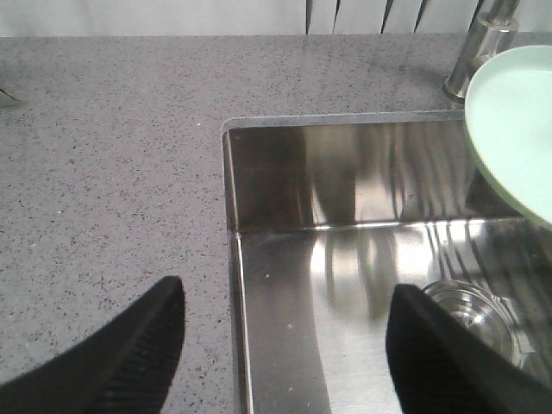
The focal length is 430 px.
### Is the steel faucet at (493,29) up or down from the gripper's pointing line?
up

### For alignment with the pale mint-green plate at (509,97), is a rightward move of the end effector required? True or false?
true

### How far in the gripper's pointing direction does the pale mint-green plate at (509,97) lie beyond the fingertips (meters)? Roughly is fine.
about 0.31 m

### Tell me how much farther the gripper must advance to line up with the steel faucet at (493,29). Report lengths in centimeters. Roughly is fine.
about 35 cm

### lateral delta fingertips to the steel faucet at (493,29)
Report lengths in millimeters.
right by 237 mm

